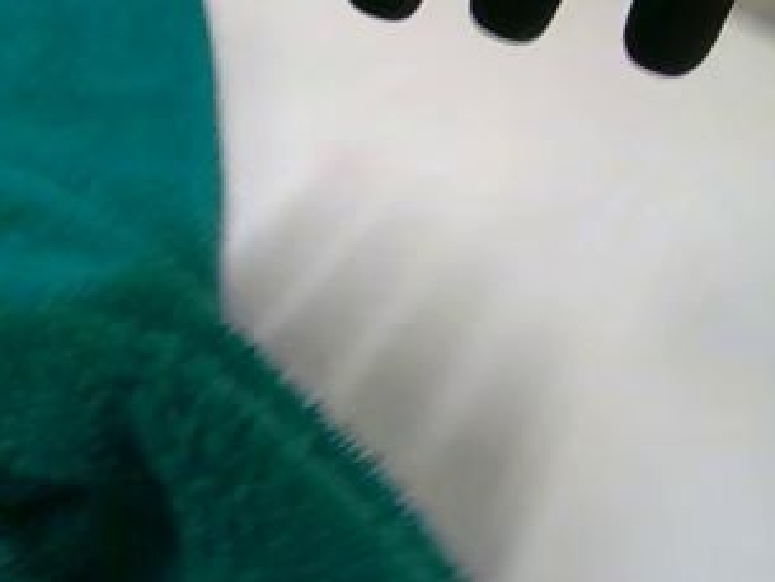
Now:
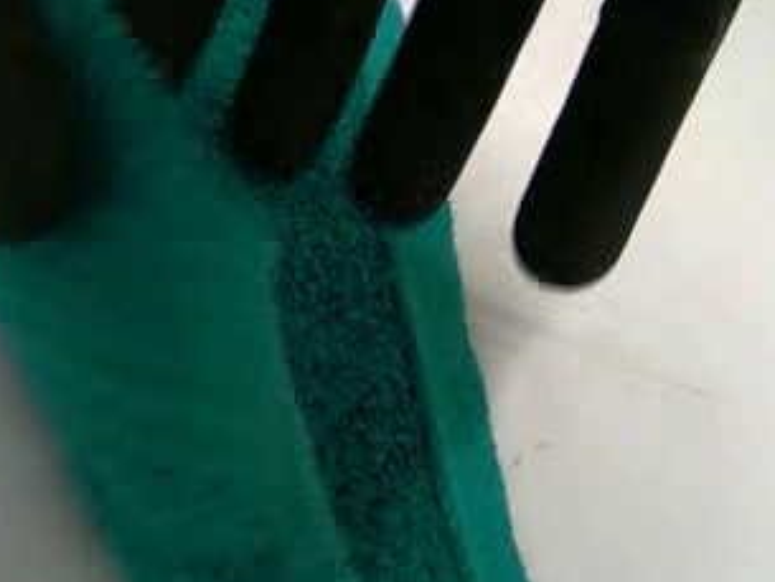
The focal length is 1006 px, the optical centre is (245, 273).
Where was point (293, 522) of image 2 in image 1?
out of view
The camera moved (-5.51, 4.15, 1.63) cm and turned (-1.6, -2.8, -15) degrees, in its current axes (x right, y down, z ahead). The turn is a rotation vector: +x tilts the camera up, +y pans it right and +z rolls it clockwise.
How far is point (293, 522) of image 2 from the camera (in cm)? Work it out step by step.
Same point in image 1: out of view, so can't triangulate
Estimated depth: about 12.2 cm
